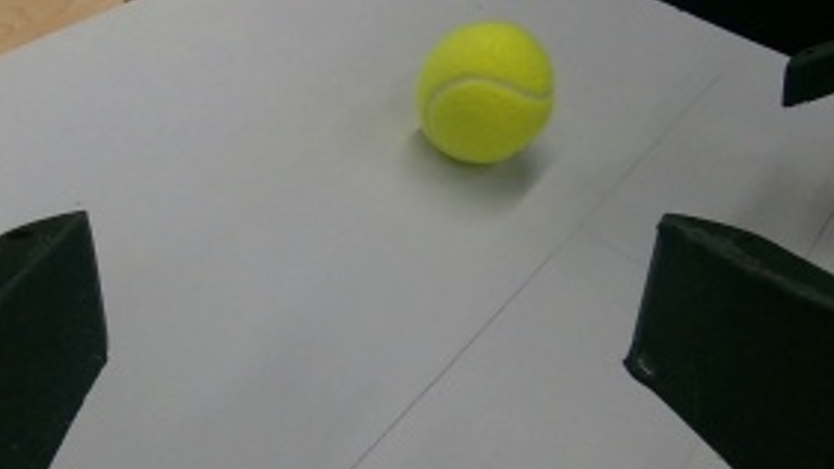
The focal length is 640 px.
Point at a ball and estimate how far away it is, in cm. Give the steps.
Position in the image: (488, 90)
Edges: (485, 22), (485, 161)
Span in pixels = 161 - 22 = 139 px
True span ~ 6.3 cm
Depth = focal length * true span / span in pixels = 640 * 6.3 / 139 = 29.0 cm
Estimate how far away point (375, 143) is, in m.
0.338
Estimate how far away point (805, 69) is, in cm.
27.9
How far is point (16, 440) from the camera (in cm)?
7.6
